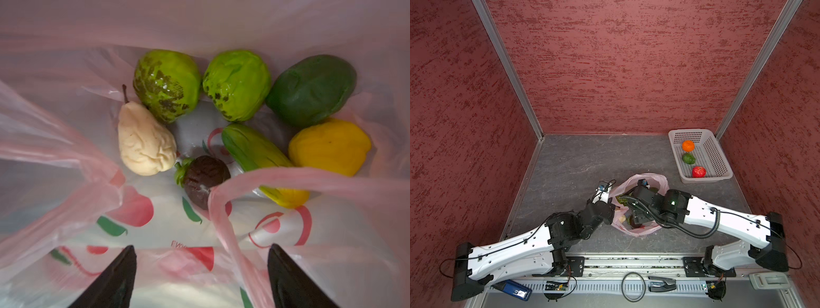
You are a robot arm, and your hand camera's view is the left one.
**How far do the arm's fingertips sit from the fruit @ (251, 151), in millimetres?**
The fingertips are 130 mm from the fruit @ (251, 151).

